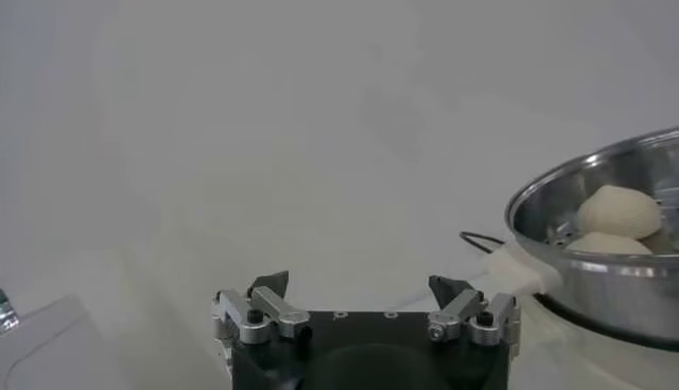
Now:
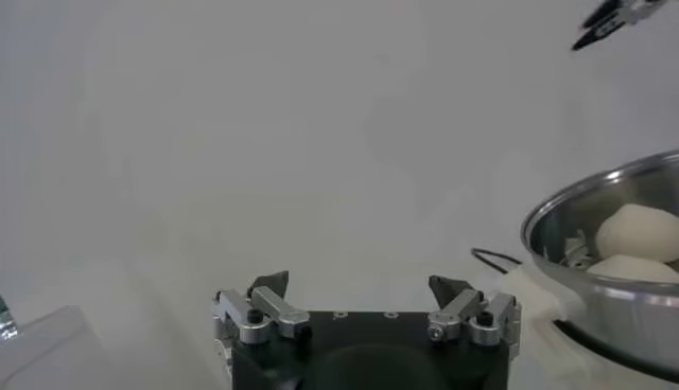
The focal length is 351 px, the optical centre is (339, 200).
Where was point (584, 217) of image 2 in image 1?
[564, 199]
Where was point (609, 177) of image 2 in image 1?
[587, 161]
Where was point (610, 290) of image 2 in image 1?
[585, 264]
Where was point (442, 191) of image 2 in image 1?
[431, 176]
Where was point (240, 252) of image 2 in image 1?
[234, 240]
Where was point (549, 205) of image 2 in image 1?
[531, 188]
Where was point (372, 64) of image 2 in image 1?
[361, 52]
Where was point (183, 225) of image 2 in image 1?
[176, 214]
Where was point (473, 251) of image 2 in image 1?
[462, 234]
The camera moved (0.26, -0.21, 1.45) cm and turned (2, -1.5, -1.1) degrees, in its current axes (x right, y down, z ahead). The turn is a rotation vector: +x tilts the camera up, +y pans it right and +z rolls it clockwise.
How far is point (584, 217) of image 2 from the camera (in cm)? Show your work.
Match in image 1: (564, 199)
Lens distortion: small
Corrected for the turn = (564, 199) rotated by (-2, 1.5, 1.1) degrees = (577, 216)
Shift in x = 577 - 584 = -7 px, too small to triangulate
Estimated depth ≈ 40.9 cm
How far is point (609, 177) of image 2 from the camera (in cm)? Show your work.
Match in image 1: (587, 161)
Lens distortion: small
Corrected for the turn = (587, 161) rotated by (-2, 1.5, 1.1) degrees = (601, 178)
Shift in x = 601 - 609 = -8 px, too small to triangulate
Estimated depth ≈ 41.2 cm
